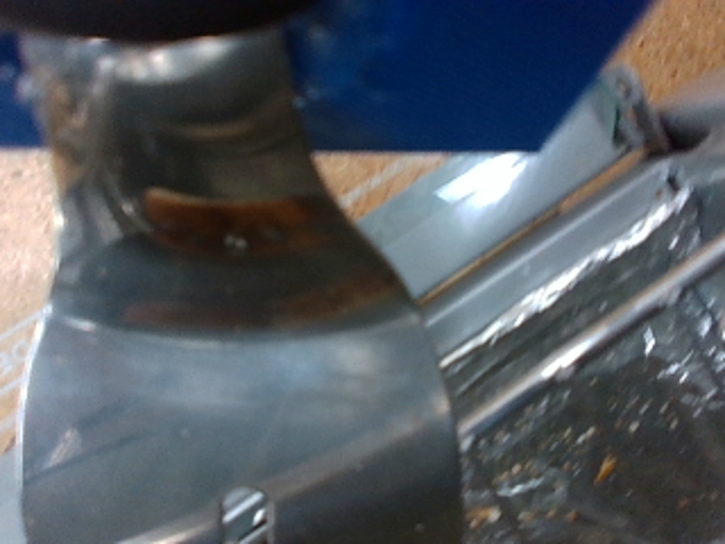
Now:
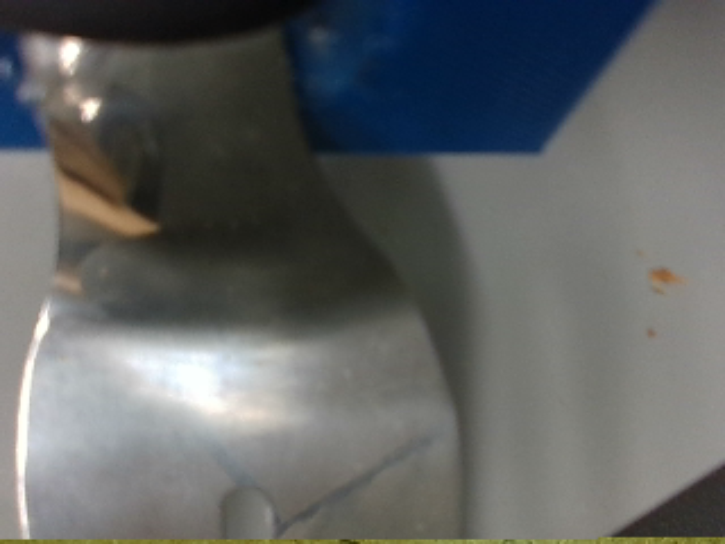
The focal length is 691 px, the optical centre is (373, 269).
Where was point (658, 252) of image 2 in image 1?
out of view
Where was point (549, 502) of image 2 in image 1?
out of view
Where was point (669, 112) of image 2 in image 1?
out of view
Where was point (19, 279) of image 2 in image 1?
out of view
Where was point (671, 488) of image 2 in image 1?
out of view
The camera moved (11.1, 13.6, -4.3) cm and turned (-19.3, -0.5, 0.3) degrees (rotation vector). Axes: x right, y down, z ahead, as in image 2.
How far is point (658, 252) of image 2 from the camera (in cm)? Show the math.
In image 1: out of view, so can't triangulate
Estimated depth ≈ 10.4 cm
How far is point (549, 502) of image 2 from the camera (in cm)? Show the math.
In image 1: out of view, so can't triangulate
Estimated depth ≈ 11.8 cm
